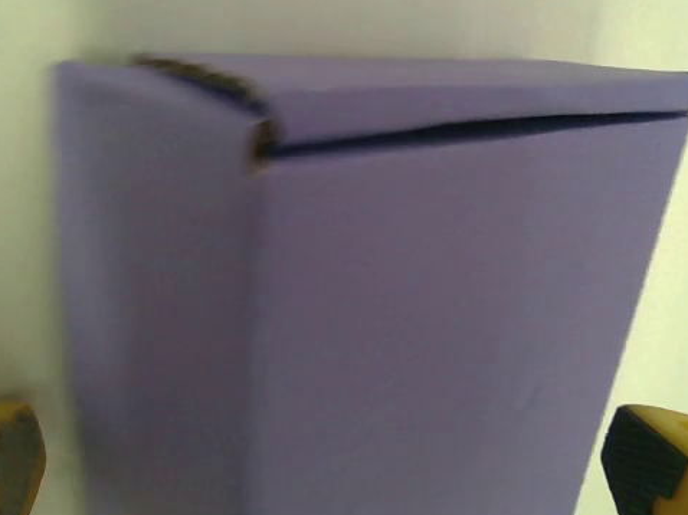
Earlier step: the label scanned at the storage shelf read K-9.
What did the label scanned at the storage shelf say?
The label scanned at the storage shelf read K-9.
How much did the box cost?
The photo can't tell me what the box cost.
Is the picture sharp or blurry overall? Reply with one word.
Blurry
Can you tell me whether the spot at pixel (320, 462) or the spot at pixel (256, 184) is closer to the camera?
the spot at pixel (256, 184)
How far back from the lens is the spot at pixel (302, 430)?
about 7.9 cm
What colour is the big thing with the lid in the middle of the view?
Muted purple
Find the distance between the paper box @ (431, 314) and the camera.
about 8.9 cm
